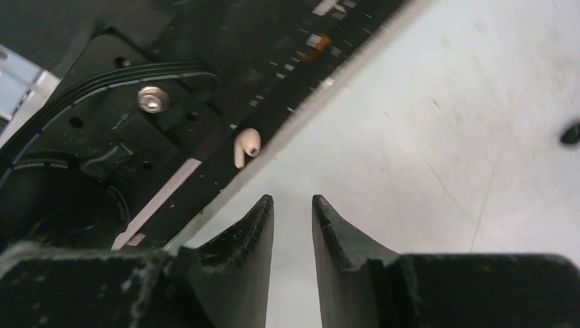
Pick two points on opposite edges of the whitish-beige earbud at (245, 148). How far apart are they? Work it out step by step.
True size ~ 1.8 cm
Edge pixels: (234, 148), (260, 148)
Apparent size = 260 - 234 = 26 px
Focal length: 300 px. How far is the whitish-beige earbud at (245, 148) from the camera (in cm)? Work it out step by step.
Distance = focal length * true size / apparent size = 300 * 1.8 / 26 = 20.8 cm
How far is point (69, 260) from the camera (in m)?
0.034
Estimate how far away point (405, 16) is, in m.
0.168
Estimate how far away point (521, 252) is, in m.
0.324
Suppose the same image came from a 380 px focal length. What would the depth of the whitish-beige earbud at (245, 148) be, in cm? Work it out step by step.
Distance = focal length * true size / apparent size = 380 * 1.8 / 26 = 26.3 cm
